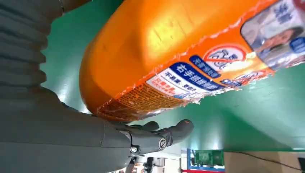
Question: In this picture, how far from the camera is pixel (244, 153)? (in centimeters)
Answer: Roughly 61 cm.

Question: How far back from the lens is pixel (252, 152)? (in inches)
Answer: Roughly 24 in.

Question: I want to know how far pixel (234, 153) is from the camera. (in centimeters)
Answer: Pixel (234, 153) sits about 64 cm away.

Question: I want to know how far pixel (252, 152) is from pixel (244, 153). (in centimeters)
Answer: I'd say 3 cm.

